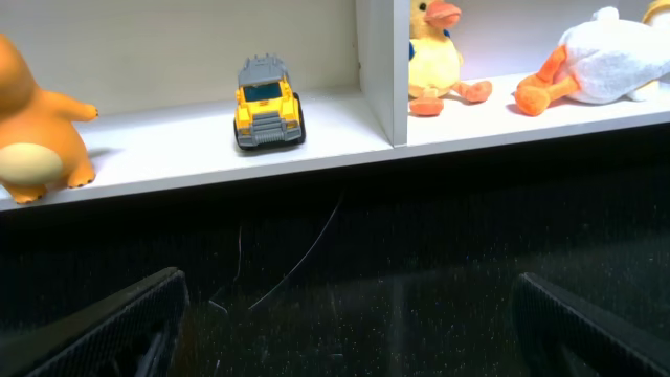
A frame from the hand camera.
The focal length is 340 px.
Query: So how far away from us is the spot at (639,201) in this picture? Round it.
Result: around 36 centimetres
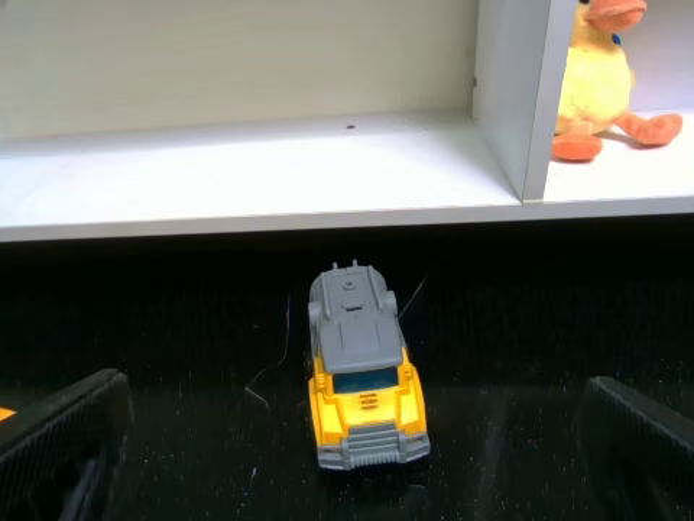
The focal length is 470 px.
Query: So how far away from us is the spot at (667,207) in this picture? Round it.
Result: around 29 centimetres
